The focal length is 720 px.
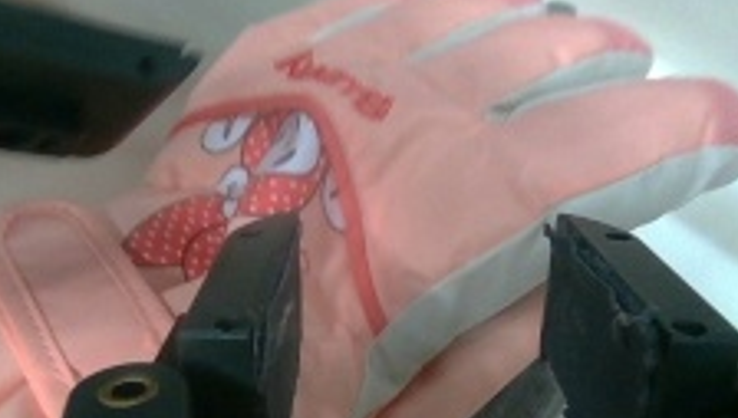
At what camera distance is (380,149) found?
12.7cm

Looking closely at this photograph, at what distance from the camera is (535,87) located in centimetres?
14.5

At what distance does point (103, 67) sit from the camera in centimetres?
9.9

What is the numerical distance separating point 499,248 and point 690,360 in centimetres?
4.1

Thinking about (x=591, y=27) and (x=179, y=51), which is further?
(x=591, y=27)

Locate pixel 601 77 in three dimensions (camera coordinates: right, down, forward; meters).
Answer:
(0.052, -0.029, 0.163)

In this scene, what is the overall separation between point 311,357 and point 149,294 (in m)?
0.030

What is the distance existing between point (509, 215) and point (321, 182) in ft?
0.117

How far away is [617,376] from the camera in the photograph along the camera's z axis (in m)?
0.077

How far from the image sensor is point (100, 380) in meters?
0.068

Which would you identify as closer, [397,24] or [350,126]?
[350,126]

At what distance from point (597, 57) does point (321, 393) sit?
10.3cm

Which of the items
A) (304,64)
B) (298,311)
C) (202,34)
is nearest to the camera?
(298,311)

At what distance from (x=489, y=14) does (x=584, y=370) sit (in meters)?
0.111

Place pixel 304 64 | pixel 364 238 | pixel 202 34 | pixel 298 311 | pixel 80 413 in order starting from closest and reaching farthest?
pixel 80 413 < pixel 298 311 < pixel 364 238 < pixel 304 64 < pixel 202 34

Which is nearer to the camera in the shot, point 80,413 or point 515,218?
point 80,413

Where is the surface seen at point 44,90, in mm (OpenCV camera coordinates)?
(-44, -16, 97)

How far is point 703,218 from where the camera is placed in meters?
0.238

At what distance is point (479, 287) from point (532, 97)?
1.91 inches

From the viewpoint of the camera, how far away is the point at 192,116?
162 mm

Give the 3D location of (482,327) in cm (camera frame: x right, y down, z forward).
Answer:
(1.9, 2.0, 12.2)

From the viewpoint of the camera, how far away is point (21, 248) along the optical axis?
123mm

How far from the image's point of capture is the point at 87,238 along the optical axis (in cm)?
12.7
